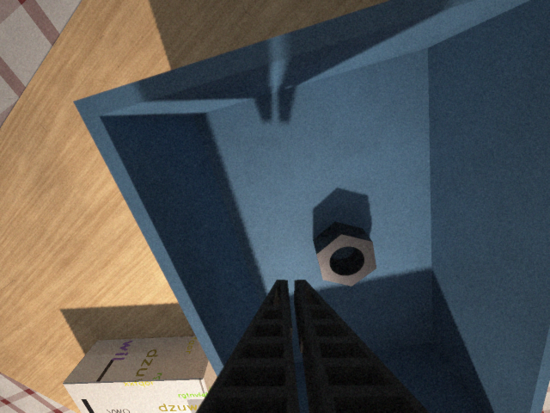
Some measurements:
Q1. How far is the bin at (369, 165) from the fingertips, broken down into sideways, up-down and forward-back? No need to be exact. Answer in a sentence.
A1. To bring the fingertips to the bin at (369, 165), the gripper must move 0.06 metres right, 0.06 metres up and 0.06 metres forward.

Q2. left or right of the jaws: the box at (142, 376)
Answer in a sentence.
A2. In the photo, the box at (142, 376) is found to the left of the gripper.

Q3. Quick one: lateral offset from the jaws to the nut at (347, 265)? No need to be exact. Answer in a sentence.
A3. I need to move sideways to line up with the nut at (347, 265), and the move is 0.05 metres right.

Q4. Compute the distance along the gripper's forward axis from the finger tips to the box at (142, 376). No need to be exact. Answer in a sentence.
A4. Counting only the direction the gripper points, the box at (142, 376) is ahead of the jaw tips by 0.04 metres.

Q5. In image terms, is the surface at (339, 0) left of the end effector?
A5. no

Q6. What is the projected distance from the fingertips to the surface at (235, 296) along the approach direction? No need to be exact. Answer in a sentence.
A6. Along the tool axis, the surface at (235, 296) sits beyond the tool tip by 0.02 metres.

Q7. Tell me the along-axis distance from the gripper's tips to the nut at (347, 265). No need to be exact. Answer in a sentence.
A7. Along the tool axis, the nut at (347, 265) sits beyond the tool tip by 0.05 metres.

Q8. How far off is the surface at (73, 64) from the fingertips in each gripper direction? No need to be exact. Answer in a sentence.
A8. Using the gripper's own axes, the move from the fingertips to the surface at (73, 64) is 0.13 metres left, 0.12 metres up and 0.06 metres forward.

